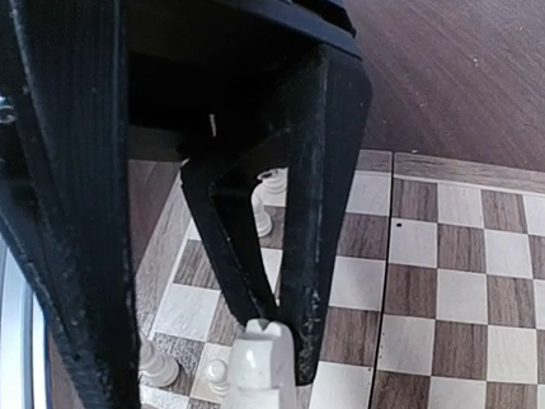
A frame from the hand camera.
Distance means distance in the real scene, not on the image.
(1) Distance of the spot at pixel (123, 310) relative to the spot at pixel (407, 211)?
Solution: 21.4 centimetres
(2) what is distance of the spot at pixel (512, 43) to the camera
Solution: 39.2 centimetres
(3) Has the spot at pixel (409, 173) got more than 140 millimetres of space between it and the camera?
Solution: Yes
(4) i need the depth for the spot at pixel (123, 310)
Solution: 6.4 centimetres
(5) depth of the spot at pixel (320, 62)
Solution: 9.5 centimetres
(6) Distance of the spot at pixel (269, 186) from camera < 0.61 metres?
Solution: Yes
